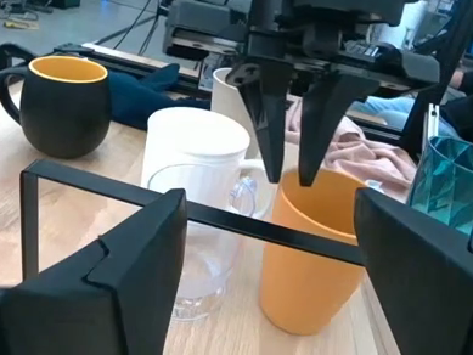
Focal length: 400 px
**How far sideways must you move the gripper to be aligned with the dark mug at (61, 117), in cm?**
left 21.2

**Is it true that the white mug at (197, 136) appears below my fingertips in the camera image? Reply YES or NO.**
NO

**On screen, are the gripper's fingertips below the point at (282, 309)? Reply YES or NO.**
NO

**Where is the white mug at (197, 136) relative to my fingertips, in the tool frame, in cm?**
left 4.2 / down 4.9 / forward 19.7

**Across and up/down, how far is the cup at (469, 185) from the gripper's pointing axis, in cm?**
right 19.5 / down 10.0

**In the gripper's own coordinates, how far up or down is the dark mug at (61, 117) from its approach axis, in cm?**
down 7.4

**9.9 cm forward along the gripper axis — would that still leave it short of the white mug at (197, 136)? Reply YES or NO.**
YES

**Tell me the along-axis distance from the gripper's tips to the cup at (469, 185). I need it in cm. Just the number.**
21.5

